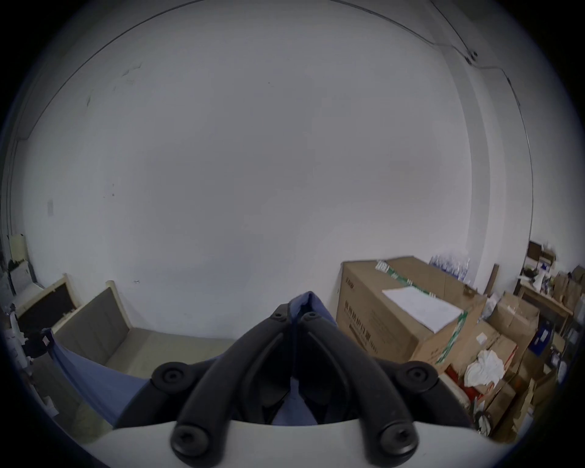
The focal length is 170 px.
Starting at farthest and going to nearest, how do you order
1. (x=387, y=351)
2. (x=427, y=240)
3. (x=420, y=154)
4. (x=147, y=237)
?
(x=427, y=240)
(x=420, y=154)
(x=147, y=237)
(x=387, y=351)

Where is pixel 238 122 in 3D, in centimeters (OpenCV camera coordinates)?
(-25.8, -53.2, 68.7)

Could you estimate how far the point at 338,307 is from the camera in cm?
98.1

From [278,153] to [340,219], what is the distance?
0.451 m

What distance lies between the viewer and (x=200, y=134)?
0.673 m

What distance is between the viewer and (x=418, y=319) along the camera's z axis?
425 millimetres

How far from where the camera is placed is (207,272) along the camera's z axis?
82.8 centimetres

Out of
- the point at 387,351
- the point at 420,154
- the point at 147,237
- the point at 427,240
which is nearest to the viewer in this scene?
the point at 387,351

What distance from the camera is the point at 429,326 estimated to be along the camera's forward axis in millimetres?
377

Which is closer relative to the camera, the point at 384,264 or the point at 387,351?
the point at 387,351

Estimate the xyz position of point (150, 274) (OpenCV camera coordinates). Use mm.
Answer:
(-841, 237, 779)

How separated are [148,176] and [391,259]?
1480mm

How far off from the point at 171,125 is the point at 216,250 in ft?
2.330

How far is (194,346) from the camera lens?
80.4 cm

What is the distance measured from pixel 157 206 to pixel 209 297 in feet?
1.881

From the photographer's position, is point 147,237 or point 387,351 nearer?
point 387,351

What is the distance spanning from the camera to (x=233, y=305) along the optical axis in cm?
89.1

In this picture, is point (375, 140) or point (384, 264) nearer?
point (375, 140)

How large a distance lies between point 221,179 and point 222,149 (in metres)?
0.145

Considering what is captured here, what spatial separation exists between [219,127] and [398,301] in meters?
1.080

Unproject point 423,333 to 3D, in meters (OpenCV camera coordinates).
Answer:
(0.390, 0.296, 0.363)

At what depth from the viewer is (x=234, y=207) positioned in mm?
779

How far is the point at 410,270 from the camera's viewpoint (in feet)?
2.622
